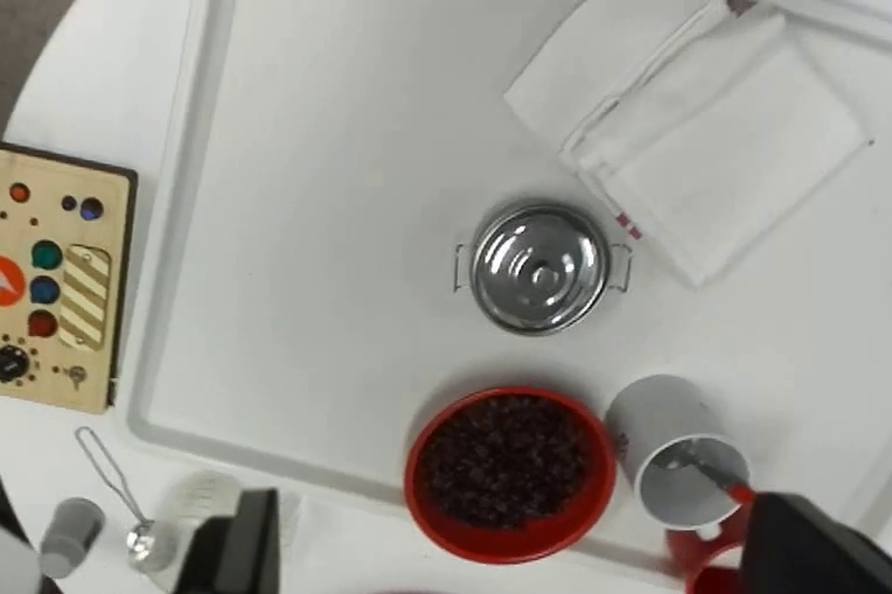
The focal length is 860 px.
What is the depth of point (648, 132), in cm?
57.1
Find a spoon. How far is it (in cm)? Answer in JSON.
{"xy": [709, 470], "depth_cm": 64.9}
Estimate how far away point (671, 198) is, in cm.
59.1
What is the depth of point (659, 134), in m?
0.57
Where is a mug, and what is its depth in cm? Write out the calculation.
Pixel: (650, 410)
Endpoints: (630, 383), (718, 522)
Size in pixels = sqrt((718 - 630)^2 + (522 - 383)^2) = 165 px
Real size: about 12.5 cm
Distance from the camera = focal length * real size / size in pixels = 860 * 12.5 / 165 = 65.2 cm
